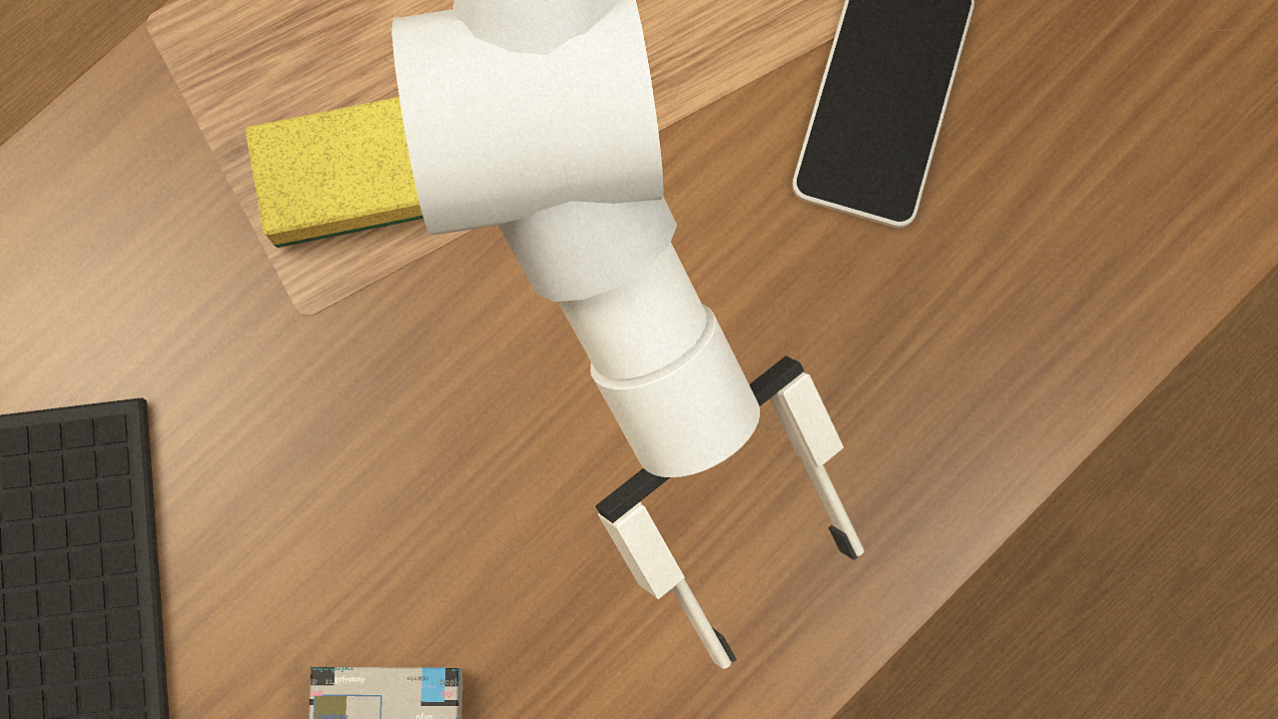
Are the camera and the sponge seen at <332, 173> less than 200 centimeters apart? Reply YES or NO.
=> YES
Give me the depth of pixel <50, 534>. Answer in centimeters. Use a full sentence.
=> The range from the camera to pixel <50, 534> is 97.2 centimeters.
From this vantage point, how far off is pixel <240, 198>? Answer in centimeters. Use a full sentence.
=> The scene depth at pixel <240, 198> is 102.7 centimeters.
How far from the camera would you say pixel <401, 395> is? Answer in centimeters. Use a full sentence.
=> From where the picture was taken, pixel <401, 395> is about 100.6 centimeters away.
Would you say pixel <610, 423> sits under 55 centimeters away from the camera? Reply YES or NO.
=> NO
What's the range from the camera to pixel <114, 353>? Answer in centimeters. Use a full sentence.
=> The scene depth at pixel <114, 353> is 101.0 centimeters.
